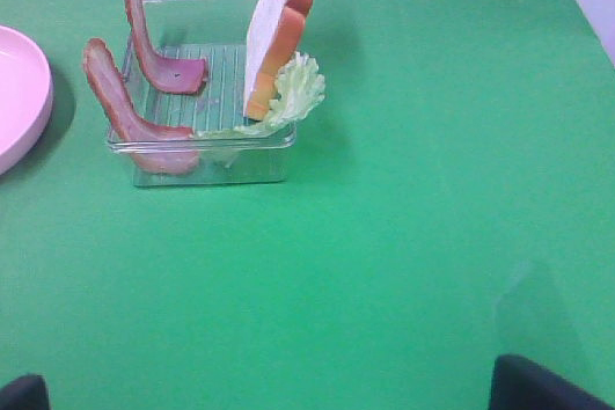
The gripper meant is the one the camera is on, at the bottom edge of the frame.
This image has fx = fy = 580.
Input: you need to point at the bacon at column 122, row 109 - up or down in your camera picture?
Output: up
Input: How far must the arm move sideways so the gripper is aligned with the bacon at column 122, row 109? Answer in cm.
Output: 9.2 cm left
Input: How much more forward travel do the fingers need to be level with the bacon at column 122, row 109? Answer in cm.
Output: 33.1 cm
